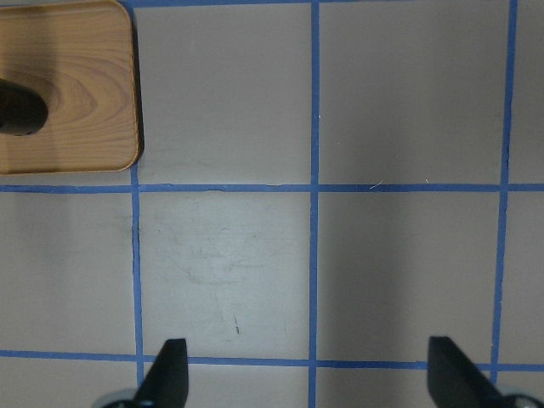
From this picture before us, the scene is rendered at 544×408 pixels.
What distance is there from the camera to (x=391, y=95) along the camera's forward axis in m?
0.502

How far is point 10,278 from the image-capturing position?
1.813 ft

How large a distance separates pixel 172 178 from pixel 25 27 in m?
0.281

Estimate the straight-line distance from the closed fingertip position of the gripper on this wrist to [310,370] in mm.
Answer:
413

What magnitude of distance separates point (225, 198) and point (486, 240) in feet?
1.131

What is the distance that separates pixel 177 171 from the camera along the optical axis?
526 millimetres

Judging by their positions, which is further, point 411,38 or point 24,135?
point 24,135

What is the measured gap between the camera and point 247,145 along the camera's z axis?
518 mm

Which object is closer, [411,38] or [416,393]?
[411,38]

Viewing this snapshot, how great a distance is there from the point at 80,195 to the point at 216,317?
25.0 cm

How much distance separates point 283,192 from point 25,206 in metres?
0.357

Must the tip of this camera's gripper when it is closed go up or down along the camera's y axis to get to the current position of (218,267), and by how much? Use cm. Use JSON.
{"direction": "down", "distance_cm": 2.8}

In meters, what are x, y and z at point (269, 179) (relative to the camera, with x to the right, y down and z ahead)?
(-0.009, -0.031, 0.520)

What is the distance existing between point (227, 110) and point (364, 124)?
0.179 meters

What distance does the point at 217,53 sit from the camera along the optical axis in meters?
0.511

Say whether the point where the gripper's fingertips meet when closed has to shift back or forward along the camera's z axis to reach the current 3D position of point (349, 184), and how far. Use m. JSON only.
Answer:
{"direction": "forward", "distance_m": 0.353}

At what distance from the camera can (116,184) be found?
532 millimetres

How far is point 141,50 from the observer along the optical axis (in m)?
0.516

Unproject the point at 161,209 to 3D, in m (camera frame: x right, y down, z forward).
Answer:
(-0.155, 0.008, 0.532)

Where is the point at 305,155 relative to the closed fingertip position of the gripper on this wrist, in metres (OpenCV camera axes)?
(0.027, -0.122, 0.354)

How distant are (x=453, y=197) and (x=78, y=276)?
51.7 centimetres

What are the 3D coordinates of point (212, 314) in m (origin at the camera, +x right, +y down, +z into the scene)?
(-0.087, 0.152, 0.538)

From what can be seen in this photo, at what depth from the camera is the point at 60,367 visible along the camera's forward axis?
55.8 centimetres

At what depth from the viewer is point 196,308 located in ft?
1.768
